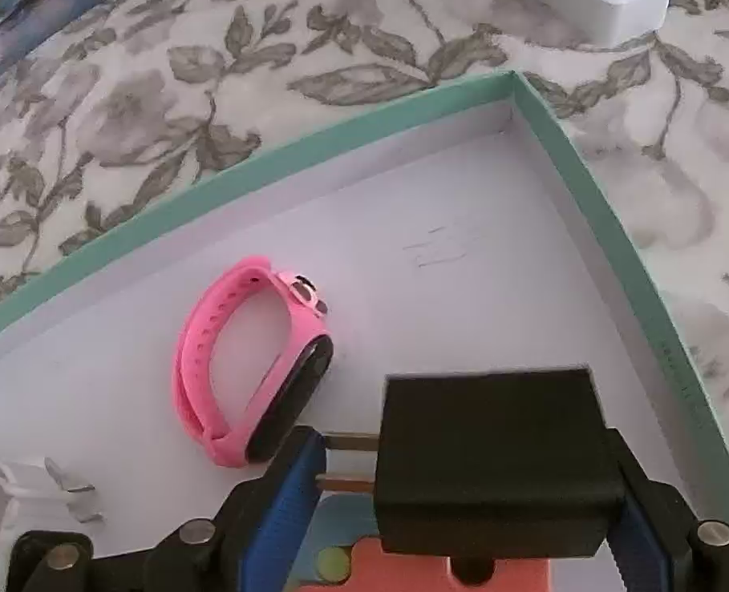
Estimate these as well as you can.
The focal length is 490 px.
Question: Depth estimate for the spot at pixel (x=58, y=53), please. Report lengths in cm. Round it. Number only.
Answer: 30

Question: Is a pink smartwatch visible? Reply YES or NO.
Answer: YES

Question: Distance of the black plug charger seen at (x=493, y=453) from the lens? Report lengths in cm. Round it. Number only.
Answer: 9

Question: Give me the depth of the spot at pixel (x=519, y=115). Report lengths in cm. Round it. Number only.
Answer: 16

